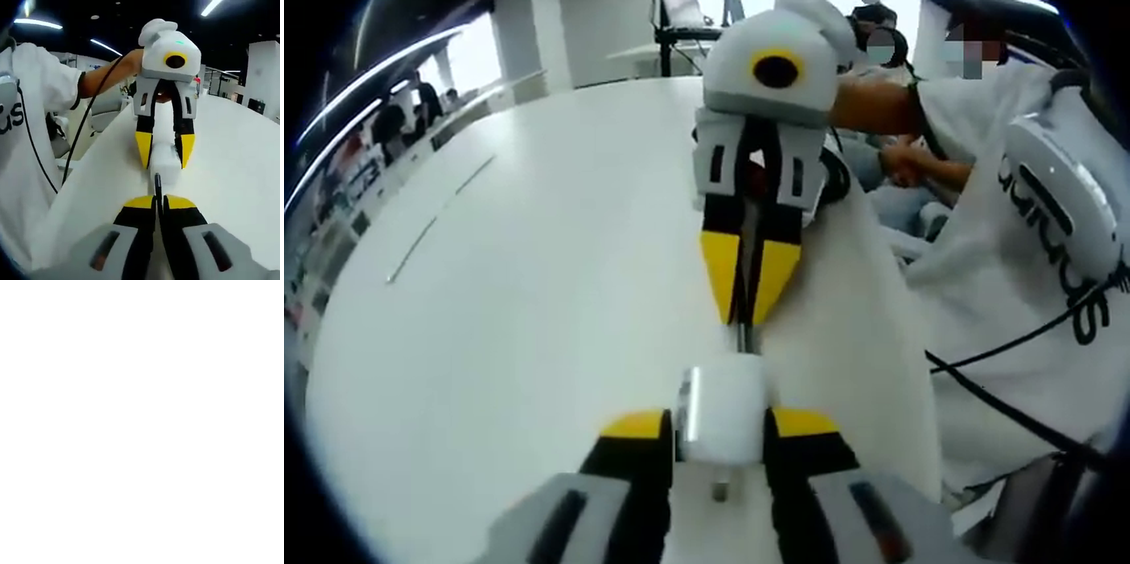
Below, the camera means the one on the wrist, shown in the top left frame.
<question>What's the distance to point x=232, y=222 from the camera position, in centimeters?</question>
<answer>8.5 cm</answer>
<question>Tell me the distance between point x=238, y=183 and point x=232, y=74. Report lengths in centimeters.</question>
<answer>638.3 cm</answer>
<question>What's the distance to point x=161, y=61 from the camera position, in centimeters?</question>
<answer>10.7 cm</answer>
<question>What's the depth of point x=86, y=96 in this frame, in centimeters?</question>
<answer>29.6 cm</answer>
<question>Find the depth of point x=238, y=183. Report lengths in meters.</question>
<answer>0.133 m</answer>
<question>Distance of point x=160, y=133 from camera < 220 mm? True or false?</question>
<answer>False</answer>
